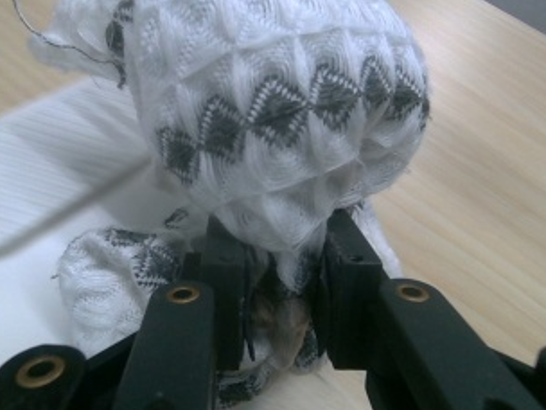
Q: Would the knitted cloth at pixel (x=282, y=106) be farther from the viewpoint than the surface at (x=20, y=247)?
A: no
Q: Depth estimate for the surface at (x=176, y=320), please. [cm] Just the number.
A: 6.0
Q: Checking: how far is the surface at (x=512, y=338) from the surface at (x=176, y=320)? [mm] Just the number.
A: 144
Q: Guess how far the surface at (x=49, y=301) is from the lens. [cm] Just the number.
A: 9.9
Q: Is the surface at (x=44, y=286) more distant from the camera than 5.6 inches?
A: no
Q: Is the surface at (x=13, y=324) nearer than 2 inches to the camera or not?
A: no
